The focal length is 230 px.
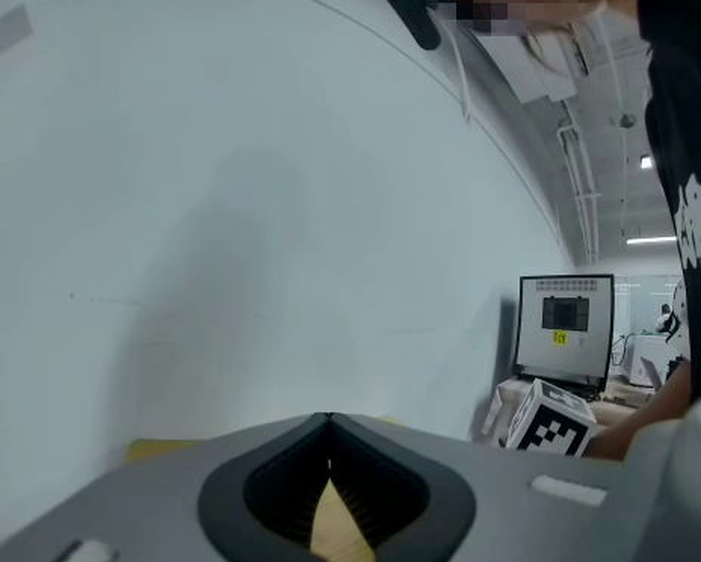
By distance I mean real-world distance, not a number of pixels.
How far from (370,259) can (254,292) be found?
28.7cm

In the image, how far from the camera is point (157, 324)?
302 millimetres

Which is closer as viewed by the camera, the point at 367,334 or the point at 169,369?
the point at 169,369

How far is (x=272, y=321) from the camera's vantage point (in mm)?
416

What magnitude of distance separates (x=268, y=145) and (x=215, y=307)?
1.155 feet

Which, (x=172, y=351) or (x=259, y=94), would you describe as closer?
(x=172, y=351)

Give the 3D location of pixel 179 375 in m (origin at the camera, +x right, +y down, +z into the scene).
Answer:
(-0.297, 0.162, 0.312)

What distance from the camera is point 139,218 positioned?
0.966ft

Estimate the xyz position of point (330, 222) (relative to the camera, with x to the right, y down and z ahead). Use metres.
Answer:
(-0.044, -0.131, 0.502)

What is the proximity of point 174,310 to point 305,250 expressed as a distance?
0.277m

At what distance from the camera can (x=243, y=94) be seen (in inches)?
15.93

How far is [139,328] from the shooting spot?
0.284m

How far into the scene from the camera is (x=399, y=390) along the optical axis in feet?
1.938

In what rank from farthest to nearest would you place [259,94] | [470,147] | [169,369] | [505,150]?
[505,150] → [470,147] → [259,94] → [169,369]

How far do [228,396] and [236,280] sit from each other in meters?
0.221

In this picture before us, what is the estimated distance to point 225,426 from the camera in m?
0.343

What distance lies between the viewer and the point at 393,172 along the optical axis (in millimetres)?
631

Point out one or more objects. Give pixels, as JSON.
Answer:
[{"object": "monitor", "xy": [565, 331]}]
